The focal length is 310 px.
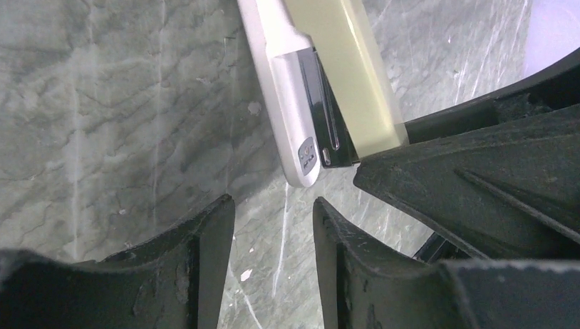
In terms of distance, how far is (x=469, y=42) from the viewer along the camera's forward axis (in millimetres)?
312

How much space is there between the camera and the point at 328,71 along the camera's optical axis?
0.113 m

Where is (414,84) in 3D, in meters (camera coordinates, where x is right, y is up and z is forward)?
(0.103, 0.066, 0.256)

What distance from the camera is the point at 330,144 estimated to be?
136mm

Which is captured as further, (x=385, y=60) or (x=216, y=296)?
(x=385, y=60)

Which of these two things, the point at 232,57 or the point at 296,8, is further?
the point at 232,57

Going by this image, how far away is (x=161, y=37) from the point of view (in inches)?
4.67

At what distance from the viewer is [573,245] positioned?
0.326 ft

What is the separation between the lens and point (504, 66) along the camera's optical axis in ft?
1.329

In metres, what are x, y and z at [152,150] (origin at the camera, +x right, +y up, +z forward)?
(-0.057, 0.006, 0.126)

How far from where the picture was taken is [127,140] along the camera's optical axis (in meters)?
0.119

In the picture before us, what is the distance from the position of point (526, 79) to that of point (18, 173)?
190 mm

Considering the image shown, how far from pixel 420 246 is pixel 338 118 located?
273 millimetres

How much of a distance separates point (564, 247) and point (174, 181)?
0.479 ft

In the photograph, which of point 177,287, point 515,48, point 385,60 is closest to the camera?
point 177,287

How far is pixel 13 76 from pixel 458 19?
0.326m

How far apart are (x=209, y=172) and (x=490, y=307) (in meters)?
0.129

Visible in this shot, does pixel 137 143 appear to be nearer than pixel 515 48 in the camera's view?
Yes

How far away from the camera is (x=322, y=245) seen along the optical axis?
0.371 feet

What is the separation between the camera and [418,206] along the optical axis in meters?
0.116

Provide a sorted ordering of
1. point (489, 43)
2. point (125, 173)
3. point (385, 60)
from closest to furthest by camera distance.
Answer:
point (125, 173)
point (385, 60)
point (489, 43)

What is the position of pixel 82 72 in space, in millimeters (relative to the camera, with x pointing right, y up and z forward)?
(-72, 32, 104)

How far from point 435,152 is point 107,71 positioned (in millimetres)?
119
